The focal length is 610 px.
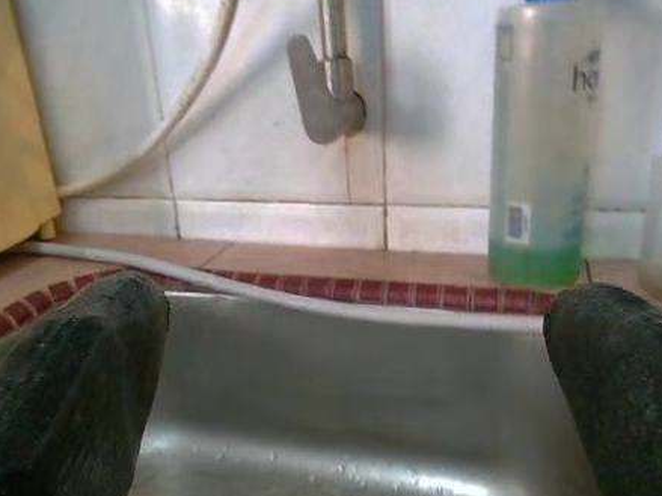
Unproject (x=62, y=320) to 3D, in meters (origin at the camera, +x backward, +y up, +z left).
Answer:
(-0.073, -0.009, 0.033)

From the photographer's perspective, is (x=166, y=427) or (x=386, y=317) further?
(x=166, y=427)

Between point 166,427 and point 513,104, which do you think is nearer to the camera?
point 513,104

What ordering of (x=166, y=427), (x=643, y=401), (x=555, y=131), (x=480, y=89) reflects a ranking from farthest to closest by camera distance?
(x=166, y=427) > (x=480, y=89) > (x=555, y=131) > (x=643, y=401)

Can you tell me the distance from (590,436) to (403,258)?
384mm

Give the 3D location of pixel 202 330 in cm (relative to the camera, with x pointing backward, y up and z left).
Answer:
(-45.5, -6.3, 9.9)

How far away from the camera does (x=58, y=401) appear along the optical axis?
0.06 metres

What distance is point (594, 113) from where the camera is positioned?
1.209 feet

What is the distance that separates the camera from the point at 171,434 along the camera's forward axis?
1.597 feet

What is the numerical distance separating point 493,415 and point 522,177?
0.507 ft

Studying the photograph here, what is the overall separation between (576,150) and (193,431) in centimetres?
35.5

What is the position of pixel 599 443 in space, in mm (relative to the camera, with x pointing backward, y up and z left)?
(-84, -28, -38)

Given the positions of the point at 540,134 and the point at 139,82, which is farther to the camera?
the point at 139,82

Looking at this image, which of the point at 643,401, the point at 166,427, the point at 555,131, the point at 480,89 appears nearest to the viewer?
the point at 643,401

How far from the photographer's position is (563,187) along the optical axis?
1.237 feet

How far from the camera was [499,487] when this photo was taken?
1.334 feet

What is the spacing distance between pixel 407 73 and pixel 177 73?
191 mm

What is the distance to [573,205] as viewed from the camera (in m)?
0.38

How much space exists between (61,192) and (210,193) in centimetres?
15.2

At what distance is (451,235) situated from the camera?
1.545ft

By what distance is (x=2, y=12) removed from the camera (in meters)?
0.49

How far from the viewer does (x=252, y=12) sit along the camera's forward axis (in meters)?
0.46

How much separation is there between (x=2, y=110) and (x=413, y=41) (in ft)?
1.08
